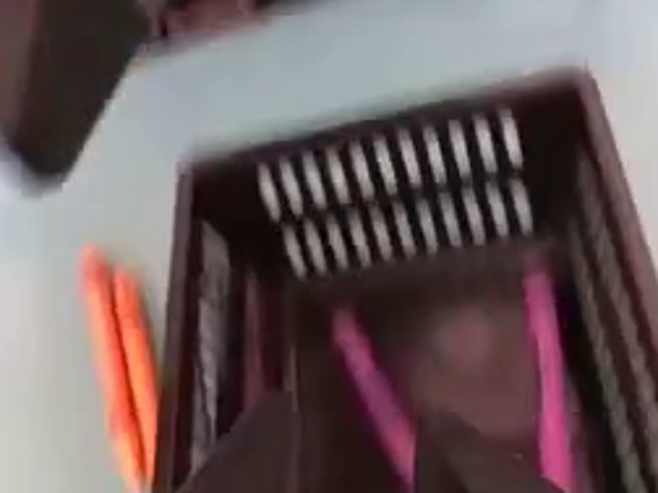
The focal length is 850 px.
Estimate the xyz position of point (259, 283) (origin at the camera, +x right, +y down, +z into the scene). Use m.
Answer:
(-0.020, 0.011, 0.239)

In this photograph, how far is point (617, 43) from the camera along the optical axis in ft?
0.89

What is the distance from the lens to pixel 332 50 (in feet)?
0.99

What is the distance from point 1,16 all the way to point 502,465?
0.08 meters

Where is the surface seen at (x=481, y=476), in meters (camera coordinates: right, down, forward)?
(0.015, 0.023, 0.083)

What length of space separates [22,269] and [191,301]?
0.348 feet

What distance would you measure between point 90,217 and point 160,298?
4.9cm

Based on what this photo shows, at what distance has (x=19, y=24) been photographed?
10.3 cm

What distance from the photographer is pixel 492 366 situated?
218 mm

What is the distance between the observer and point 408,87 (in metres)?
0.28

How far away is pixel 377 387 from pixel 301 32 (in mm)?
148

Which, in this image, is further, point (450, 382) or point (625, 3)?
point (625, 3)

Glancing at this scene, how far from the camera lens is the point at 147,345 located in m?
0.25

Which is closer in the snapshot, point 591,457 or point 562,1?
point 591,457

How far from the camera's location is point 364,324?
235mm

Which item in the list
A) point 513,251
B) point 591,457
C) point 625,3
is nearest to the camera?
point 591,457

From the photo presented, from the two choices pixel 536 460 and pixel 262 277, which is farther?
pixel 262 277

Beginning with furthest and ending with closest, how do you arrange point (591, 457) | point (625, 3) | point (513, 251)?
point (625, 3) → point (513, 251) → point (591, 457)

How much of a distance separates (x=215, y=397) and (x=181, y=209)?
1.95 inches

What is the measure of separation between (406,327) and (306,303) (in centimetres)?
3.0

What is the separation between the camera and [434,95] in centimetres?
28.1

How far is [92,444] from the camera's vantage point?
241 mm

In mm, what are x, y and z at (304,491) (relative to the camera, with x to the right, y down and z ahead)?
(-6, 63, 213)
